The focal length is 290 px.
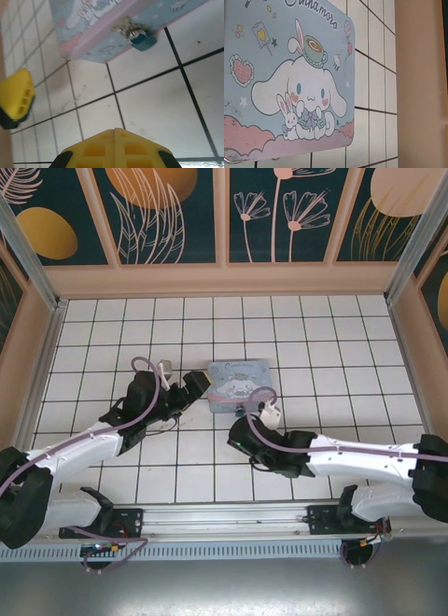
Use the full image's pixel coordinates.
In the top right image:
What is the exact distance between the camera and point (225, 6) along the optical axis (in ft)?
0.484

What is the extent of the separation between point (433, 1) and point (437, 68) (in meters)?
0.181

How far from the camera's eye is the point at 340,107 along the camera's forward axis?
26.4 centimetres

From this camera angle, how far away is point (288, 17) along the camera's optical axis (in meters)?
0.195

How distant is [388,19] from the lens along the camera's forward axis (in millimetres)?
693

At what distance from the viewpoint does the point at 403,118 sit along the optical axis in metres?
0.751

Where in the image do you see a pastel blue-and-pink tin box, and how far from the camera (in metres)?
(255,49), 0.165 metres

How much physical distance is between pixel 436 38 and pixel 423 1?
11.3 centimetres

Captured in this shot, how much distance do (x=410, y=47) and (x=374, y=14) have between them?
21.4 centimetres

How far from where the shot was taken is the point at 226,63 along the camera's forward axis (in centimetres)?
14.5

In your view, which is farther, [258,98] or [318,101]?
[318,101]

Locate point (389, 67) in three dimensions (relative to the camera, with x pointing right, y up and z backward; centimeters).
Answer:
(12.5, 3.9, -68.1)

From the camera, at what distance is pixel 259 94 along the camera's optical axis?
0.167 meters

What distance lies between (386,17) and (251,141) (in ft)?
1.904

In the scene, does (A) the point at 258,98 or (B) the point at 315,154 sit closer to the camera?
(A) the point at 258,98

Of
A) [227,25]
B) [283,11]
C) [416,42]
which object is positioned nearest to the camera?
[227,25]

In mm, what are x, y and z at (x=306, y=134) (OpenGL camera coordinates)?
(-22, -37, -211)

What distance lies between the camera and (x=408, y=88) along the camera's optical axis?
75.7cm
